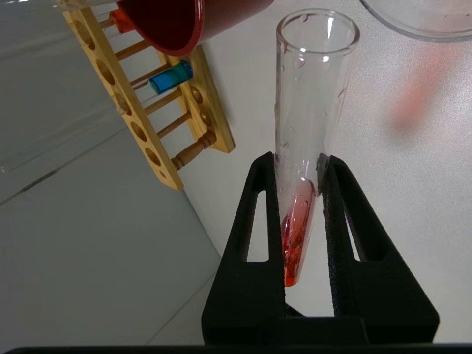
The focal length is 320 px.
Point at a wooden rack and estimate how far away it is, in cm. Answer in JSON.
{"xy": [195, 92], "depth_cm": 34.1}
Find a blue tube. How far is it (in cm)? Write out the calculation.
Pixel: (165, 80)
Endpoints: (152, 87), (191, 67)
Apparent size = √((191 - 152)² + (87 - 67)²) = 44 px
Actual size ≈ 4.4 cm
Depth = focal length × actual size / apparent size = 320 × 4.4 / 44 = 32.0 cm
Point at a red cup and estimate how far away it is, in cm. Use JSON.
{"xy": [176, 23], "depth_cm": 17.8}
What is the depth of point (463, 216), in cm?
22.2
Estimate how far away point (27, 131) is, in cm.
41.5
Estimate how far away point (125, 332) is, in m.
0.612
